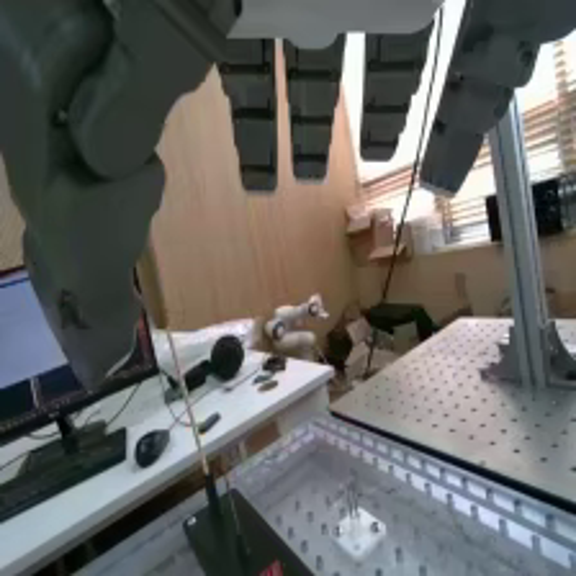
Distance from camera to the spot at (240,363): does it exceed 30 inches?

yes

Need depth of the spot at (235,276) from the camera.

291.2 centimeters or so.

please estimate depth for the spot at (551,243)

219.7 centimeters.

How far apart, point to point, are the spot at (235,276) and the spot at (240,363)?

That's roughly 183.3 centimeters.

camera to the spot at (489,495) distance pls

Close to 32.3 centimeters.

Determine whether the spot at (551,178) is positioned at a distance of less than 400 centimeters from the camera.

yes

